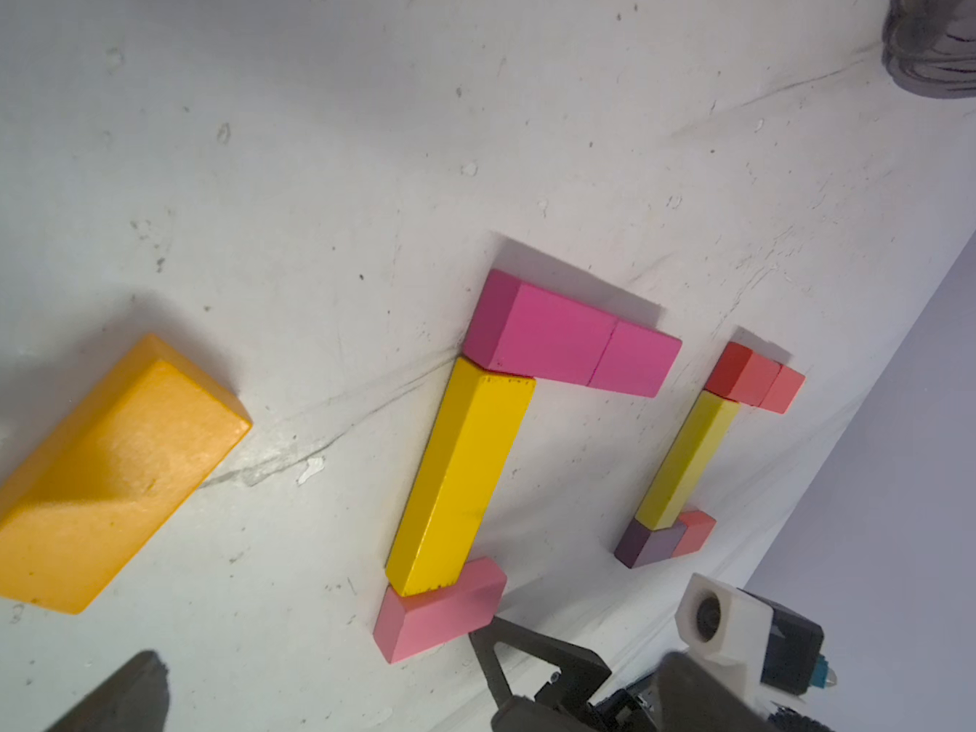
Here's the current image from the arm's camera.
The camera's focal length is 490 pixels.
The arm brings its fingertips to the purple block seen at <536, 334> by translating the gripper 4.0 cm right, 3.3 cm up and 9.3 cm forward.
To grasp the long yellow block seen at <148, 434>, the jaws have to slide left.
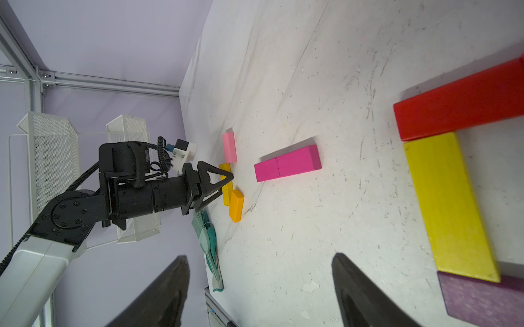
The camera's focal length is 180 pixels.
The arm brings its fingertips to the purple block seen at <473, 307> by translating the gripper 14.0 cm right, 4.7 cm down and 0.6 cm forward.
To grasp the pink block seen at <228, 138>, the jaws have to slide left.
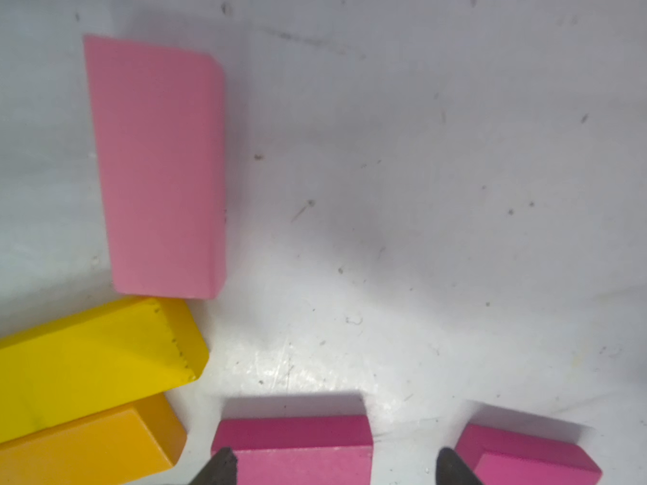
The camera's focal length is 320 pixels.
The arm brings its fingertips to the yellow block seen at <125, 350> by translating the gripper 6.7 cm left, 2.5 cm up and 1.9 cm forward.
To grasp the magenta block seen at <540, 476>, the jaws have to slide right.
